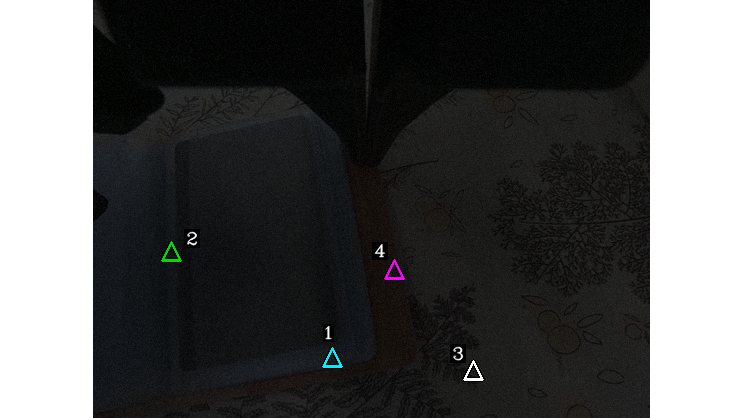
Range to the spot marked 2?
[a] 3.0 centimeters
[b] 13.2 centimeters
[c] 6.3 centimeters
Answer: b
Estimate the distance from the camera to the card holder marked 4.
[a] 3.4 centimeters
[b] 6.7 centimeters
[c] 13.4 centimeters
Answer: c
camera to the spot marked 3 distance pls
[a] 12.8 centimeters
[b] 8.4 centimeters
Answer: a
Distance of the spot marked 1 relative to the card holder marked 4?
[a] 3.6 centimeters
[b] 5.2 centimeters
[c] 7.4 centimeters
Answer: a
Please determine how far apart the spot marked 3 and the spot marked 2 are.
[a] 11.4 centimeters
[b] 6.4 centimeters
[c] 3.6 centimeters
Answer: a
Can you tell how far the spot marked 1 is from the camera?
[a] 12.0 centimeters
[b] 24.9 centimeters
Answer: a
